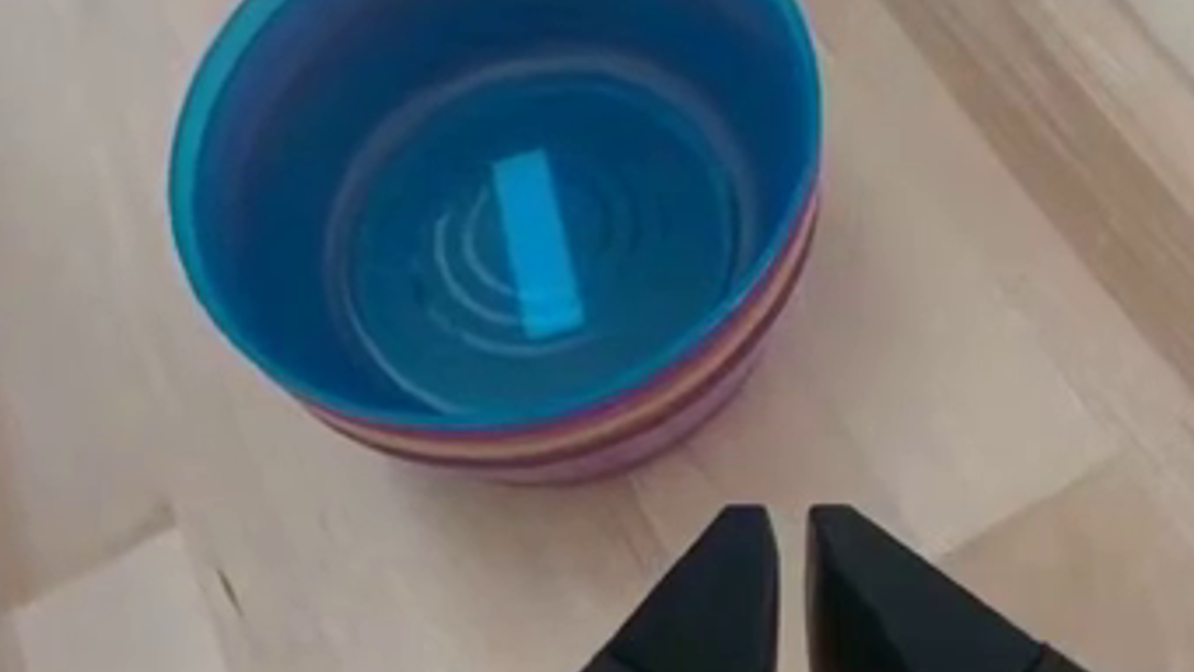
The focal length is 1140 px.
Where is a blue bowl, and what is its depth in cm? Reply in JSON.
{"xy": [498, 141], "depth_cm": 24.9}
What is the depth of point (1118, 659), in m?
0.22
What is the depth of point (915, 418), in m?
0.24
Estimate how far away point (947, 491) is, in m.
0.23
